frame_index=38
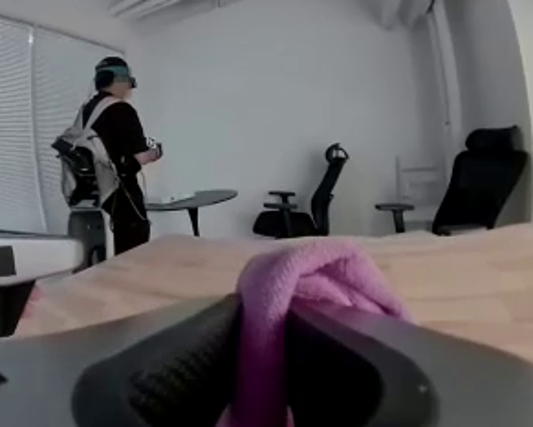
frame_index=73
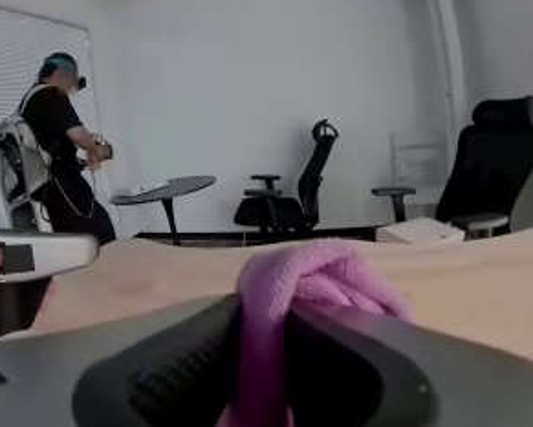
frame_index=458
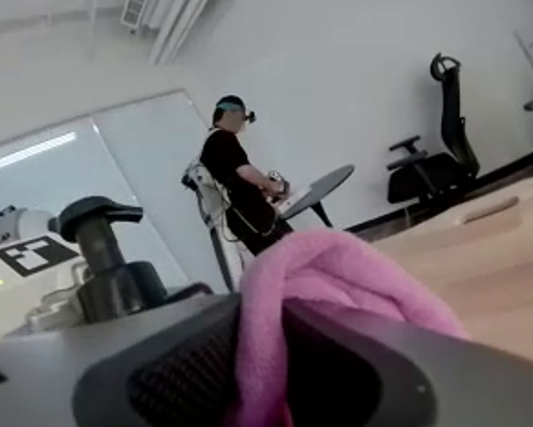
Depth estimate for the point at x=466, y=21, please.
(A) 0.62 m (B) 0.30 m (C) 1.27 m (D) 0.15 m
C
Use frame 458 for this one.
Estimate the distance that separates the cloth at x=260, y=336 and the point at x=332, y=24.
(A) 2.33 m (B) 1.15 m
A
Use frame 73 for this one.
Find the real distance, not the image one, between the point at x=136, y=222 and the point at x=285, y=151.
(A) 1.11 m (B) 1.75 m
B
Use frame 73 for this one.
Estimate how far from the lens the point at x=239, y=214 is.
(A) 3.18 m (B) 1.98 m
B
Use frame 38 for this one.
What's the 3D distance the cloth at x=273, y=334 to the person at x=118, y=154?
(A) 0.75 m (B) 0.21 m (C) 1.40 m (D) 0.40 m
C
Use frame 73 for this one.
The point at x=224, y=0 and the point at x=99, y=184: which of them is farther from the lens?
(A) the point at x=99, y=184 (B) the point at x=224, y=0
A
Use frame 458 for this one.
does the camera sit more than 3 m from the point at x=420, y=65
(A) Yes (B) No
B
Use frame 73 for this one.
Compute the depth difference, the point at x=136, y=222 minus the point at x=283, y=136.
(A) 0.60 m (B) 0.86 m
A
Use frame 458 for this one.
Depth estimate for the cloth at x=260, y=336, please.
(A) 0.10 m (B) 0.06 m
A
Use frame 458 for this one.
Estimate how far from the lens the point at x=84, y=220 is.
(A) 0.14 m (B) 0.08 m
A
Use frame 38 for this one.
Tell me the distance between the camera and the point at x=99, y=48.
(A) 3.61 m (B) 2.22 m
B
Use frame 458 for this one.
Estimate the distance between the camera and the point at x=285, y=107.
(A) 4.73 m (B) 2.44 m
B
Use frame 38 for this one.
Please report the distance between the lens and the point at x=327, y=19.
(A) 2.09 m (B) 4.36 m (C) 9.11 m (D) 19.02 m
A
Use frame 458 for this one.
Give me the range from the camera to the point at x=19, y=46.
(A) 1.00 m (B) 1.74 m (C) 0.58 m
B
